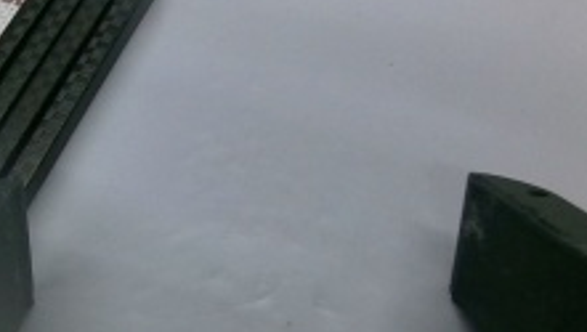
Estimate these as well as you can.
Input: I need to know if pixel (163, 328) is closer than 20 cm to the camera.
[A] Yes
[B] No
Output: [A]
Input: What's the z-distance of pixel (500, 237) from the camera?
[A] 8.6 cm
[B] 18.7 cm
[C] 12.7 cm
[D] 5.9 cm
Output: [A]
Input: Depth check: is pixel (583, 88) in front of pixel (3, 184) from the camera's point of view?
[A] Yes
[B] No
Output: [B]
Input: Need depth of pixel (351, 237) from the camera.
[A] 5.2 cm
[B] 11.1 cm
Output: [B]
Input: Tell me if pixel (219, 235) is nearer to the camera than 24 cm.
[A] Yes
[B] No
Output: [A]
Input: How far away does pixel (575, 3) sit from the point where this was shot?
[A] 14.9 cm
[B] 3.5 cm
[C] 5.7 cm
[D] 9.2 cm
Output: [A]
